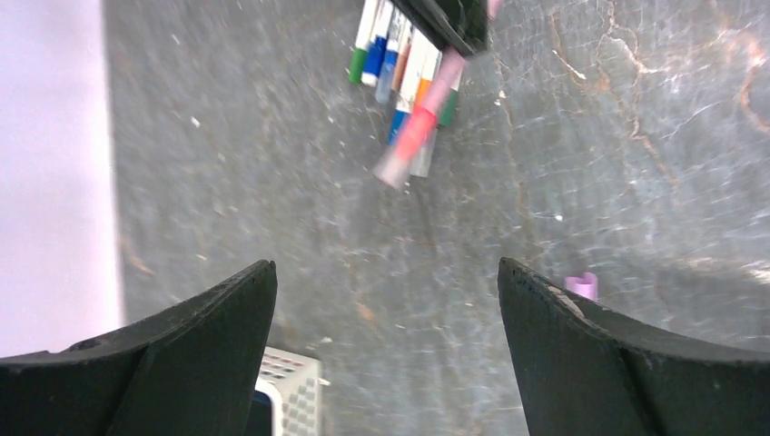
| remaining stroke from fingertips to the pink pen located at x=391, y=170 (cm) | 6 |
